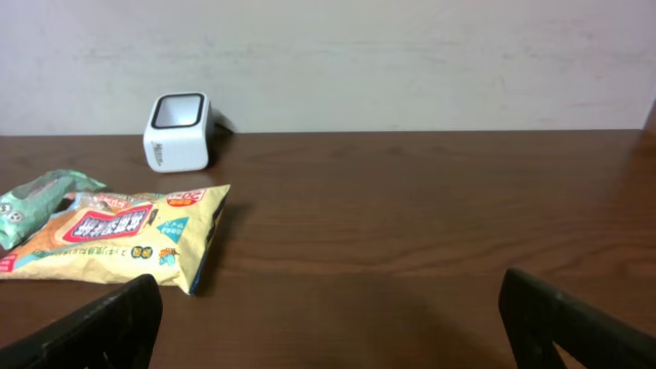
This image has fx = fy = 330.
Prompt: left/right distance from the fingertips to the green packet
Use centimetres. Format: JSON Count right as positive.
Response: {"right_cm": -32.8}

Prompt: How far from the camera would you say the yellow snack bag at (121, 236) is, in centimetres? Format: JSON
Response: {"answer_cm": 31.2}

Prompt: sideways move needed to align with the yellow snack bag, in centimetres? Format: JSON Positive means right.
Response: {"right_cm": -19.4}

